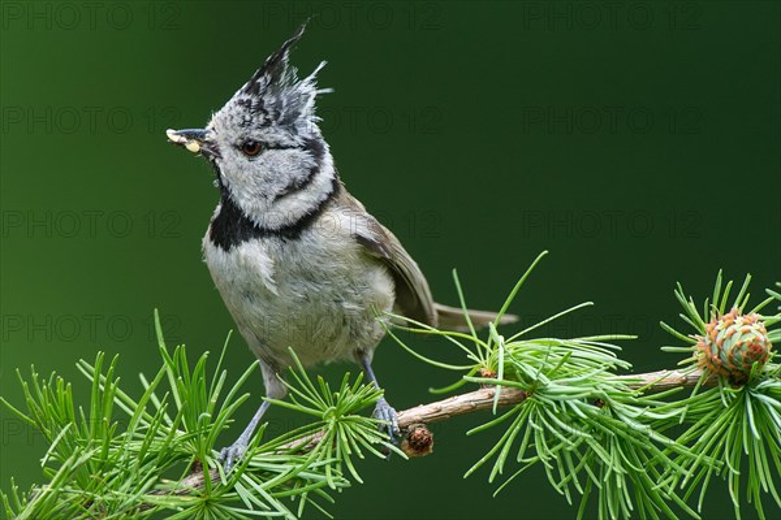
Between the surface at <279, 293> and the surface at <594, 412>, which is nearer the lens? the surface at <594, 412>
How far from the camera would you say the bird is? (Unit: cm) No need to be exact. 32 cm
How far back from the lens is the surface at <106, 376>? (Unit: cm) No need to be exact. 22 cm
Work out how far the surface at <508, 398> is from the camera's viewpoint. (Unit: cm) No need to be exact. 24 cm
